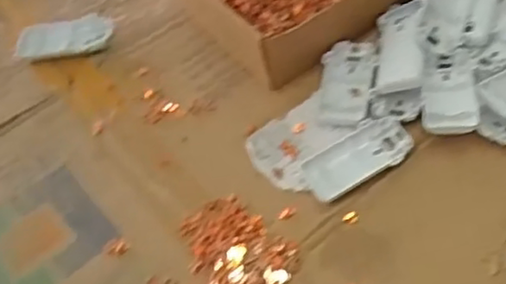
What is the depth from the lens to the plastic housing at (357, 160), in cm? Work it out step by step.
Edges: (305, 187), (407, 131)
Physical span across the view ~ 10.1 cm
Span in the image = sqrt((407 - 305)**2 + (187 - 131)**2) = 116 px
Focal length ~ 650 px
Distance = focal length * physical span / span in the image = 650 * 10.1 / 116 = 56.6 cm
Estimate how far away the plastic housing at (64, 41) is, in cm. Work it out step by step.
Edges: (15, 48), (114, 29)
Physical span across the view ~ 10.4 cm
Span in the image = sqrt((114 - 15)**2 + (48 - 29)**2) = 101 px
Distance = focal length * physical span / span in the image = 650 * 10.4 / 101 = 66.9 cm
